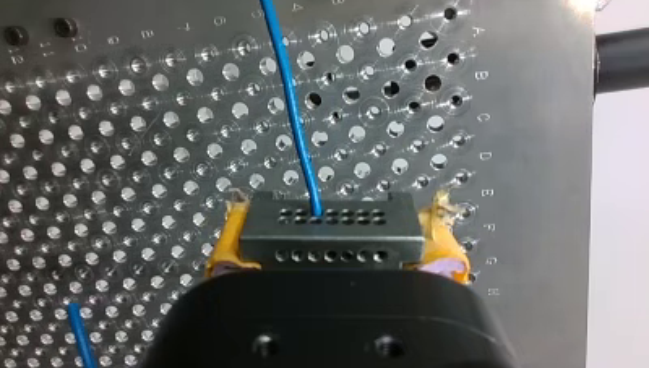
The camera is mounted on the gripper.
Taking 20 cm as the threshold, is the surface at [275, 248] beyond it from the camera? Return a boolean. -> False
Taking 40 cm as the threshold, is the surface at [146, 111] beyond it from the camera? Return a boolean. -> False
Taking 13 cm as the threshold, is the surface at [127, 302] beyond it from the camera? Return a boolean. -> True
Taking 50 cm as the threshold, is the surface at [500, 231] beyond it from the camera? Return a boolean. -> False
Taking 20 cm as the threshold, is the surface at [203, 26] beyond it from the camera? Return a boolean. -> True
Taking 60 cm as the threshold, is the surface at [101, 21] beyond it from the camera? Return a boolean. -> False
